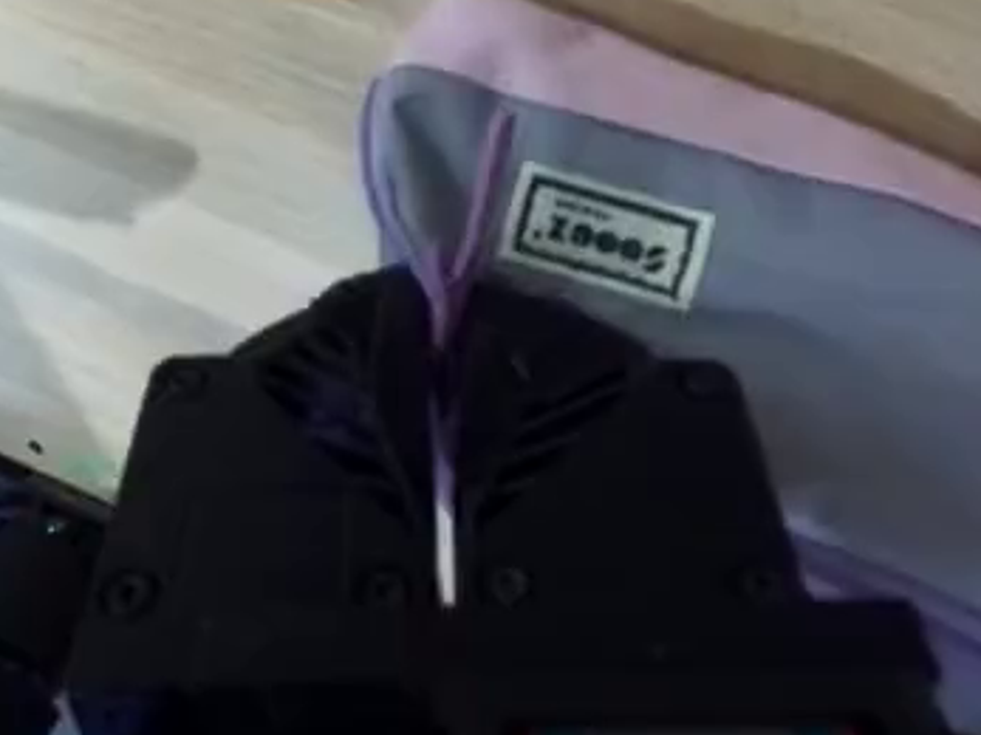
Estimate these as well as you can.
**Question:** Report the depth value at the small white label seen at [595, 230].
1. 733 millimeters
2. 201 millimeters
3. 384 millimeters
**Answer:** 2.

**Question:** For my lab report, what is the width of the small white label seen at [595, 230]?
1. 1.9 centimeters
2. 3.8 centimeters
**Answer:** 1.

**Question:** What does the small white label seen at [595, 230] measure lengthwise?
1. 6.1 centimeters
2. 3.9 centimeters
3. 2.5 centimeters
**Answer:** 2.

